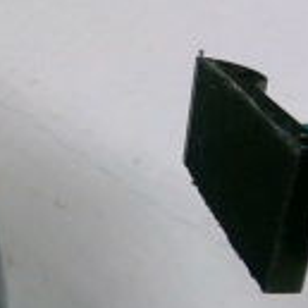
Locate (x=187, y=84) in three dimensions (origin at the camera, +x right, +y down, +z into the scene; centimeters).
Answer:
(1.5, -3.4, 26.1)

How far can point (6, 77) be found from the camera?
0.270 metres

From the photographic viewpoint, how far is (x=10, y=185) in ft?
0.740

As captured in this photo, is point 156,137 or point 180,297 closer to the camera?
point 180,297

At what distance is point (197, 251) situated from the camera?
0.206 meters

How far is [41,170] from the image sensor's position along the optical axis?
0.756 feet

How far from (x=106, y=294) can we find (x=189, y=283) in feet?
0.099

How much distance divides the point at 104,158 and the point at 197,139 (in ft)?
0.395

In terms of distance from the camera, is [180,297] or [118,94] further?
[118,94]

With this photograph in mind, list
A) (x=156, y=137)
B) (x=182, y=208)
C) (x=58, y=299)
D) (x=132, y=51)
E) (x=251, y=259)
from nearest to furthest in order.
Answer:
1. (x=251, y=259)
2. (x=58, y=299)
3. (x=182, y=208)
4. (x=156, y=137)
5. (x=132, y=51)

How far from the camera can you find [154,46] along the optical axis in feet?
0.917

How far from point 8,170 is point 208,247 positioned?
9.2 cm

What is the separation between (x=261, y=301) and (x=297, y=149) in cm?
12.2

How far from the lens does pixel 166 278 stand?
0.653ft

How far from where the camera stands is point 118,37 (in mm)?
287

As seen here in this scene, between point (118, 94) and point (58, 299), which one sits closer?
point (58, 299)

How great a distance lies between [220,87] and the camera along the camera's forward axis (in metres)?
0.105

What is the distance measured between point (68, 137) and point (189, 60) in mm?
75

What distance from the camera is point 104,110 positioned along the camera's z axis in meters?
0.252

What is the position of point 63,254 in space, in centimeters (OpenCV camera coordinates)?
(-3.6, 4.0, 20.5)

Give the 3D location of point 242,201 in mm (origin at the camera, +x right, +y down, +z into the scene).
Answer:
(15, 8, 99)

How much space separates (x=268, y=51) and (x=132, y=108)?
0.074 metres

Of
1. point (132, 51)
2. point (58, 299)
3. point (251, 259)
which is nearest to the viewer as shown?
point (251, 259)
